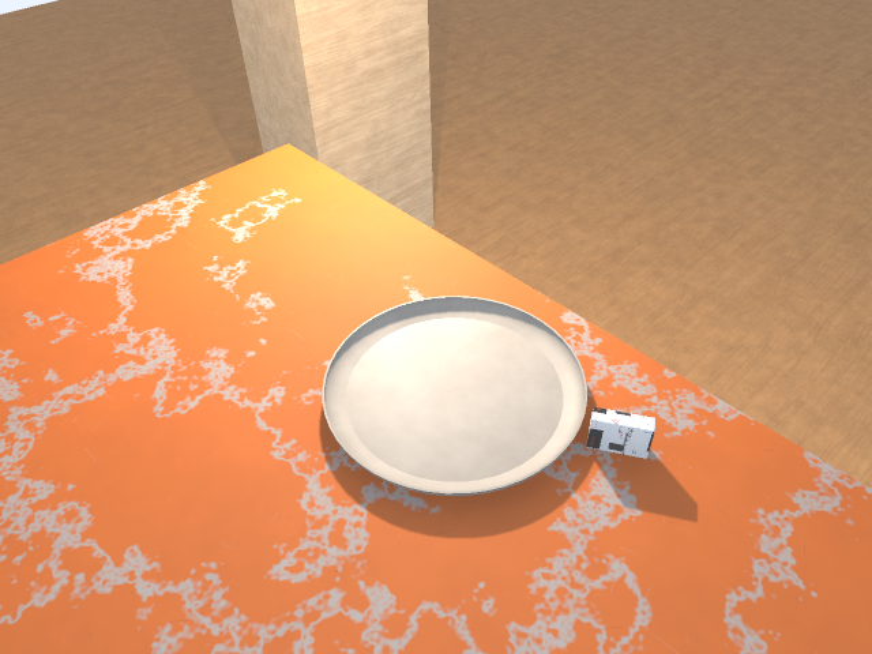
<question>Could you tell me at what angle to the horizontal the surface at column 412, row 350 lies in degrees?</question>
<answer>0</answer>
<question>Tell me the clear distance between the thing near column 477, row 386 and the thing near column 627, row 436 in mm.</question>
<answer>7</answer>
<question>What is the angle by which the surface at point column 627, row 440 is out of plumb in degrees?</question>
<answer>0</answer>
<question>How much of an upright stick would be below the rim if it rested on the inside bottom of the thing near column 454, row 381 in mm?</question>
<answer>14</answer>
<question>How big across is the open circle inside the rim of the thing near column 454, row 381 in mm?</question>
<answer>254</answer>
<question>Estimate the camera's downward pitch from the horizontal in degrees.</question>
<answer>43</answer>
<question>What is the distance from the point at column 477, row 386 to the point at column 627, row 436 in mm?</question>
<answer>155</answer>
